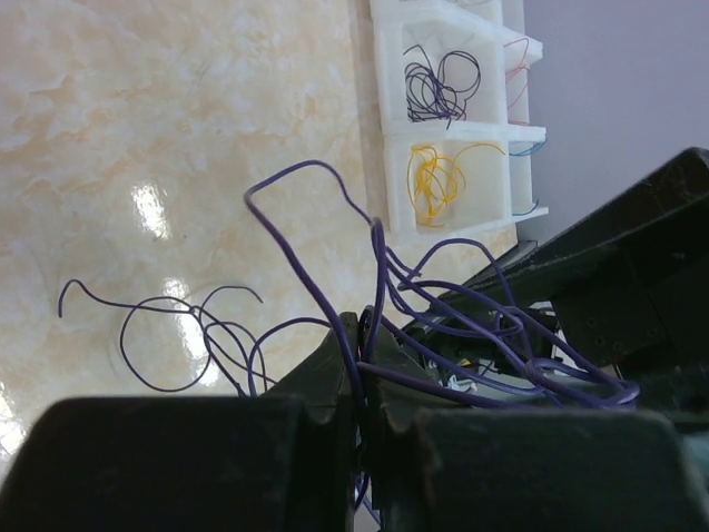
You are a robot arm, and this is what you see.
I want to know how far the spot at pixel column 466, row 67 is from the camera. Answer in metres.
0.563 m
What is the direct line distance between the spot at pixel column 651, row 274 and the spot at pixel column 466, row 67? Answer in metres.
0.461 m
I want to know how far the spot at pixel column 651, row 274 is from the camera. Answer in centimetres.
18.5 cm
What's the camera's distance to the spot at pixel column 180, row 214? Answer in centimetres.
34.2 cm
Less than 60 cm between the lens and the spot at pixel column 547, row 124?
Nope
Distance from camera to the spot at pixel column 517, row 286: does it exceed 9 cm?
Yep
